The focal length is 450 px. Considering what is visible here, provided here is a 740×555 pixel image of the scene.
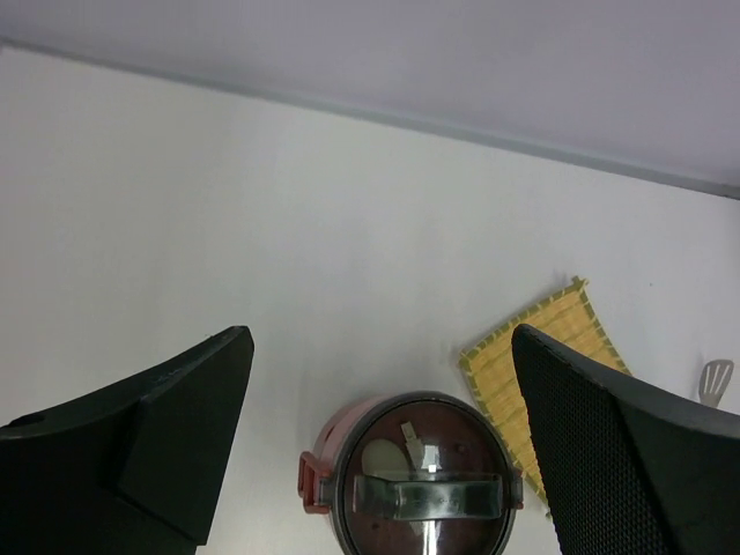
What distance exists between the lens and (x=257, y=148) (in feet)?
1.850

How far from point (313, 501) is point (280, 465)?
15.7 cm

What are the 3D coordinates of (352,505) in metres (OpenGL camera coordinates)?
(-0.017, -0.161, -0.317)

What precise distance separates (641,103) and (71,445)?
0.681 m

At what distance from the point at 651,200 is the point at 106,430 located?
79.7cm

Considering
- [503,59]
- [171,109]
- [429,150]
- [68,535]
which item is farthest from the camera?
[429,150]

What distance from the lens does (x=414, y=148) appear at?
0.618 meters

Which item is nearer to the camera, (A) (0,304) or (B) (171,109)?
(A) (0,304)

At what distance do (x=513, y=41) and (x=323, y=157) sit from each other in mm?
260

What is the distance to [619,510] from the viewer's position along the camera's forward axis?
0.270 ft

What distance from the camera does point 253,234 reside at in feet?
1.754

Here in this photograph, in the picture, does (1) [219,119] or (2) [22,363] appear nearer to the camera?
(2) [22,363]

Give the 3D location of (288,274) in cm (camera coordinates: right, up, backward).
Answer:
(-10.3, 0.4, -53.1)

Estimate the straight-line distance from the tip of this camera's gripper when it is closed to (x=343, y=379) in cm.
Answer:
37.9

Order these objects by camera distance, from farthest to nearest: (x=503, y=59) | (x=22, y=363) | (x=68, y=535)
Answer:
(x=503, y=59), (x=22, y=363), (x=68, y=535)

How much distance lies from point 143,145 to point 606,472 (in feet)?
1.906

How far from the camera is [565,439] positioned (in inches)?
4.18

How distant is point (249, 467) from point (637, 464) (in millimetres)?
459

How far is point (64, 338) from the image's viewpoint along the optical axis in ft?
1.502

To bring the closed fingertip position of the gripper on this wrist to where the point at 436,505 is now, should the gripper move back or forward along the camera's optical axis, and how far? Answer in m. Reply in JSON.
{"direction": "forward", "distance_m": 0.146}

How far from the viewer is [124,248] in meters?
0.495

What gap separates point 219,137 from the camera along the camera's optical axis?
1.823 feet

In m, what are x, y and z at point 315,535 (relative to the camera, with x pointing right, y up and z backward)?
(-0.063, -0.267, -0.464)

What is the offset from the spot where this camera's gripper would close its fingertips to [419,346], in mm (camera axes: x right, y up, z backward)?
(51, -63, -396)

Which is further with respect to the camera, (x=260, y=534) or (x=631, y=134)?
(x=631, y=134)

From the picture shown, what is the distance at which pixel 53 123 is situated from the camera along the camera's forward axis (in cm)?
51.3

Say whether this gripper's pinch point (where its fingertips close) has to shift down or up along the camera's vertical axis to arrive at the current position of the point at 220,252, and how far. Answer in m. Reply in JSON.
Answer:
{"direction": "up", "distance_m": 0.049}
